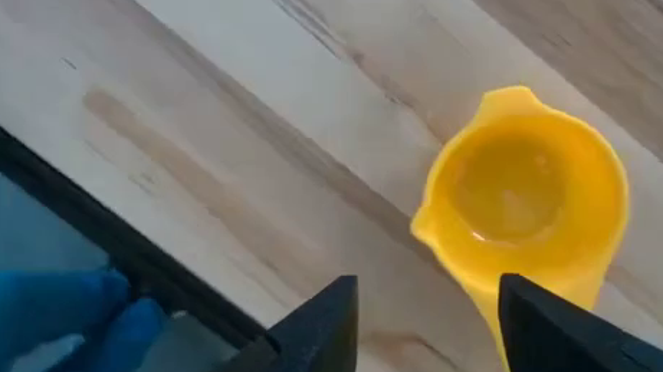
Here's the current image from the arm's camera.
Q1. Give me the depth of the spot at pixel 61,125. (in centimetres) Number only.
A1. 24.3

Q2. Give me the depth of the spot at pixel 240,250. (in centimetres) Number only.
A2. 23.5

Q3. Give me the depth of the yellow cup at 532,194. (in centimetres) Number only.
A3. 19.3

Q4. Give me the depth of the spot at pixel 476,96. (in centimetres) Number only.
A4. 19.3

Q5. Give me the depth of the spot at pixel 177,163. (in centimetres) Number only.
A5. 23.3

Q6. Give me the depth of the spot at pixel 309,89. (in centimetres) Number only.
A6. 21.0

